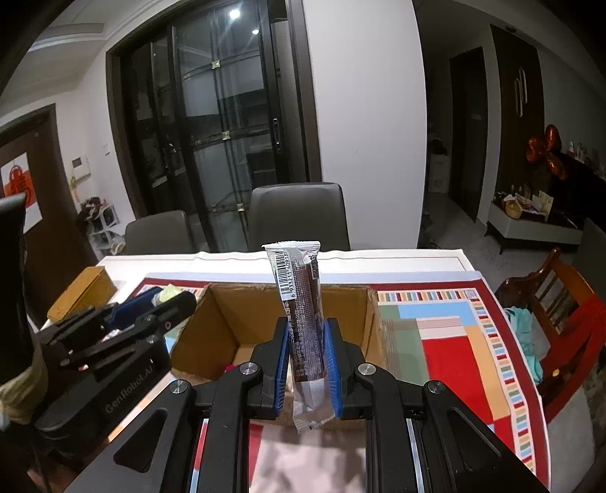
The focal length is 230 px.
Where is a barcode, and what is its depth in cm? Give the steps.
Location: (285, 276)
Endpoints: (279, 250), (289, 299)
Span in pixels = √((289 - 279)² + (299 - 250)²) = 50 px
Actual span ≈ 2.3 cm
Distance = focal length · actual span / span in pixels = 230 · 2.3 / 50 = 10.6 cm
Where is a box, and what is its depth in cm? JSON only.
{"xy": [234, 317], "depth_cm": 35.0}
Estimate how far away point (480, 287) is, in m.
0.447
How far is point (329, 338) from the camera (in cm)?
9.9
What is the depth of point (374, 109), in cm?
97.3
